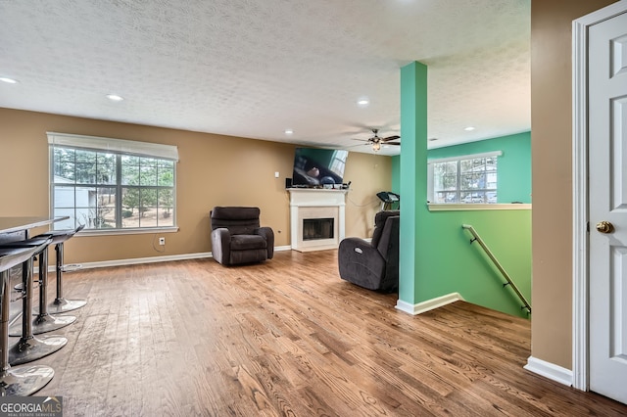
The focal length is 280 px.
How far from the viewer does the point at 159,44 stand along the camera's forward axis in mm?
2379

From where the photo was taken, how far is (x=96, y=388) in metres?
1.58

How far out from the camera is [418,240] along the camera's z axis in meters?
2.66

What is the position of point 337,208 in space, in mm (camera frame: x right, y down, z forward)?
(601, -12, 6934)

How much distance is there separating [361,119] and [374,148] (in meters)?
0.61

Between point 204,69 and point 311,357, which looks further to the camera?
point 204,69

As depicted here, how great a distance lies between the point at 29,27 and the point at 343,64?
255 centimetres

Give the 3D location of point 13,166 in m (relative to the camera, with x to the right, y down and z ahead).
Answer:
(-4.28, -0.59, 3.95)

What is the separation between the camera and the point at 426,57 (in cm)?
264

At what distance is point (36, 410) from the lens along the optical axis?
140 cm

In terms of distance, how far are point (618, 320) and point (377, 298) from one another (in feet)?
6.40

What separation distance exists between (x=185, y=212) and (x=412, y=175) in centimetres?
423

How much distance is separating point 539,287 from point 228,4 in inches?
108

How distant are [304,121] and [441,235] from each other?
9.61 feet

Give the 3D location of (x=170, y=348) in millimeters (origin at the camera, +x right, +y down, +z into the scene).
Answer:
(-1042, 1028, 2023)

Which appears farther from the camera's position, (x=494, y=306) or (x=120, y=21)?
(x=494, y=306)

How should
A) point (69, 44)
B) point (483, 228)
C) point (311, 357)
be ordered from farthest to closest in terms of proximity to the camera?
point (483, 228) > point (69, 44) > point (311, 357)

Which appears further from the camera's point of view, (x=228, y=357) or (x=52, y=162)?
(x=52, y=162)

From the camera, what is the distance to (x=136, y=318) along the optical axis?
2.56 meters

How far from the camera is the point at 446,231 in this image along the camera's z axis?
2908mm

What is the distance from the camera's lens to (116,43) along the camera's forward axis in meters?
2.35

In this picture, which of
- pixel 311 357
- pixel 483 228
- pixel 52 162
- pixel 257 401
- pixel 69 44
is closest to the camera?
pixel 257 401

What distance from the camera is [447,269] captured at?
9.70 feet
